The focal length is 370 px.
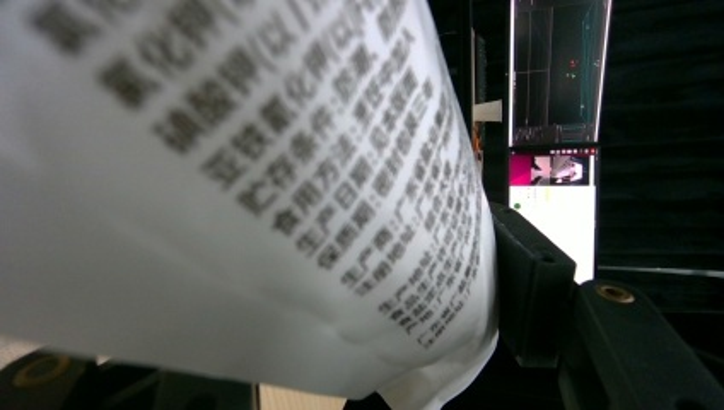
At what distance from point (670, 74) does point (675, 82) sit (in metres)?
0.061

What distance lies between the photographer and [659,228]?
238.4cm

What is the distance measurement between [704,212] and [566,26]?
147.8 centimetres

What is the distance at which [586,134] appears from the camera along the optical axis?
2.114 meters

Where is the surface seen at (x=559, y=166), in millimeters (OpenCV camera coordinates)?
(1161, -224, 2171)

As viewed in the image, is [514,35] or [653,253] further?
[653,253]

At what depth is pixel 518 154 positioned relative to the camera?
2219 millimetres

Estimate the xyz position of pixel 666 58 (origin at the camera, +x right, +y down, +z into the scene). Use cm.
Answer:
(181.5, -86.7, 219.1)

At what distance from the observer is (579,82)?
2084mm

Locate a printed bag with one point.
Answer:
(238, 171)

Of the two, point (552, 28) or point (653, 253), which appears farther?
point (653, 253)

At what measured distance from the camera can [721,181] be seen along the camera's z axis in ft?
7.406

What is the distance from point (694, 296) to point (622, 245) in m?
0.520

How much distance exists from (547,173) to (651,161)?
0.747 metres

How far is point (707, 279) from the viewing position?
91.65 inches

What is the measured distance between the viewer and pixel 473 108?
1.734 meters

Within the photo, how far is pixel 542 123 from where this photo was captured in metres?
2.159

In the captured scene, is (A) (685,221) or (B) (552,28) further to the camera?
(A) (685,221)
